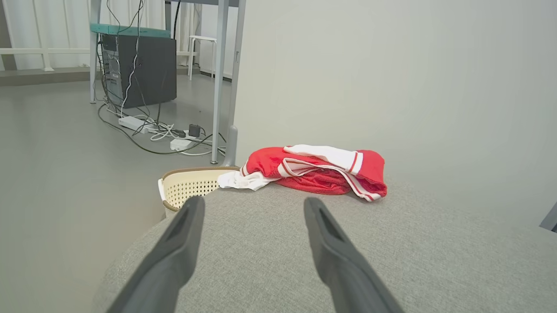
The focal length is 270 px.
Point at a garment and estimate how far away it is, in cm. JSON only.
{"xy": [315, 168], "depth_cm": 41.1}
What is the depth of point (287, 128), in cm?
92.4
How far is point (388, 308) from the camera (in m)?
0.062
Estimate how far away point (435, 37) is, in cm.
62.3
